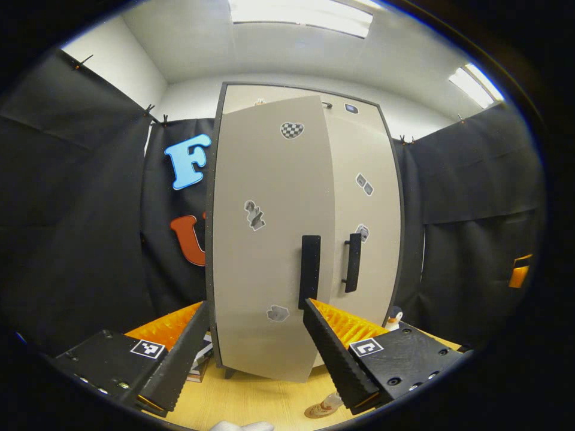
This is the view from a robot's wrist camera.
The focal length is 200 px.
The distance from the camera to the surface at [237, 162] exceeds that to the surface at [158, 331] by 31.0 cm.
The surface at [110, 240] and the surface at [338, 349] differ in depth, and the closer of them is the surface at [338, 349].
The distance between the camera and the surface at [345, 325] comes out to 10.5 cm.
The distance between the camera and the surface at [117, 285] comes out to 56.7 cm.
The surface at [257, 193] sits 37.8 cm from the camera.
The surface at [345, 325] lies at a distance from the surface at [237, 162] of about 38.0 cm.
